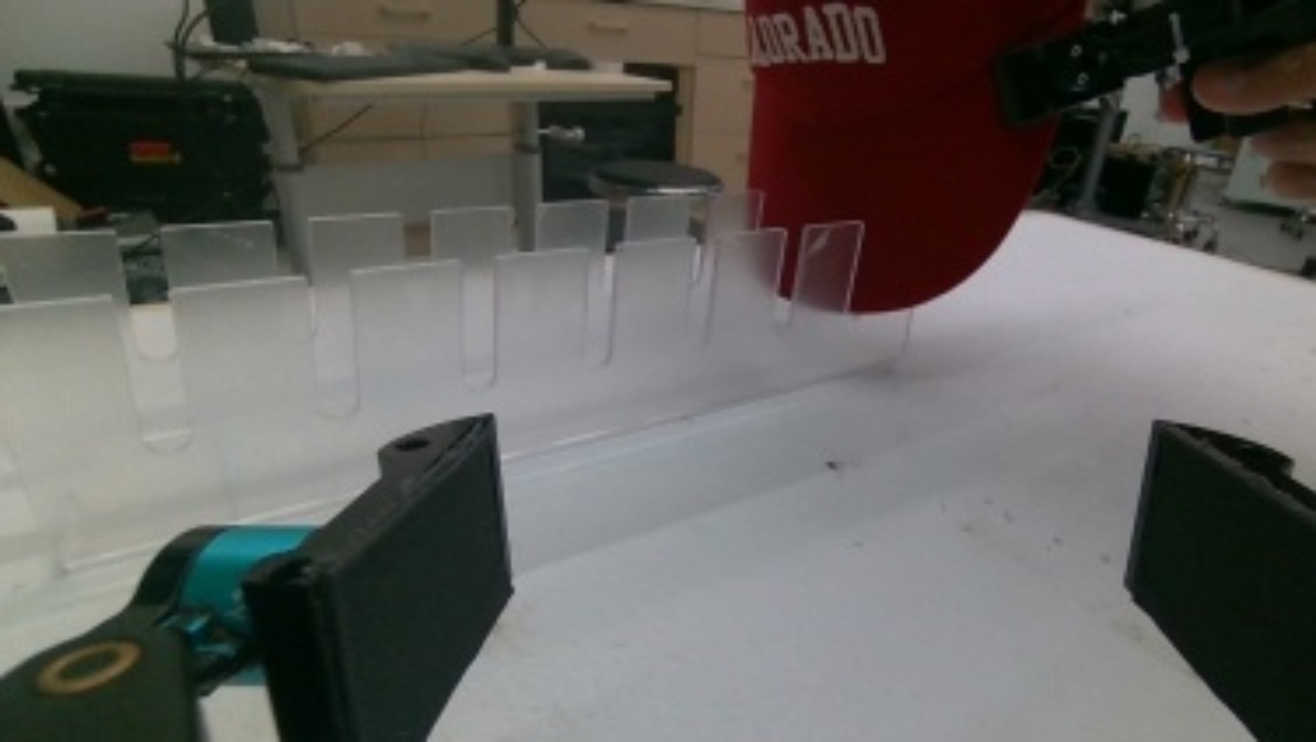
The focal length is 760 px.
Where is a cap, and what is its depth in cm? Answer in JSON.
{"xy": [887, 148], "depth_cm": 28.8}
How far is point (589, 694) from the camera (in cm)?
16.8
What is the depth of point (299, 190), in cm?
169.9
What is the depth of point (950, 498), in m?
0.252
